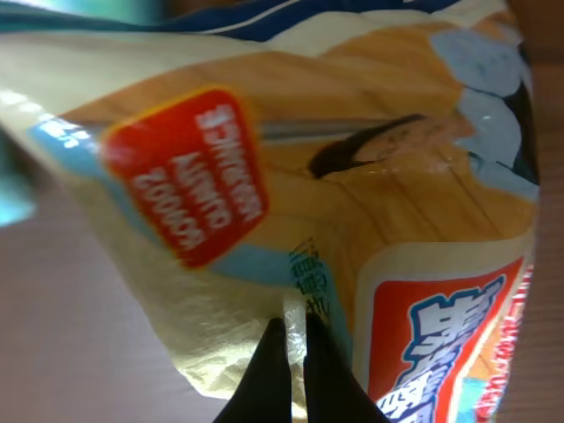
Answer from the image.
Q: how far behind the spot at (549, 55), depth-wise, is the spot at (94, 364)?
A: 3.5 centimeters.
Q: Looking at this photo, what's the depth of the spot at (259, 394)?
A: 6.2 centimeters.
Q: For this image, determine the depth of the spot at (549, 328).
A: 14.7 centimeters.
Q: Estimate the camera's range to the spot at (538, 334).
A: 14.8 centimeters.
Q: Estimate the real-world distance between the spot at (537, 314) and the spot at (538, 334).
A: 0.9 centimeters.
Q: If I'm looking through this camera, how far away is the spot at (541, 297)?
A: 14.3 centimeters.
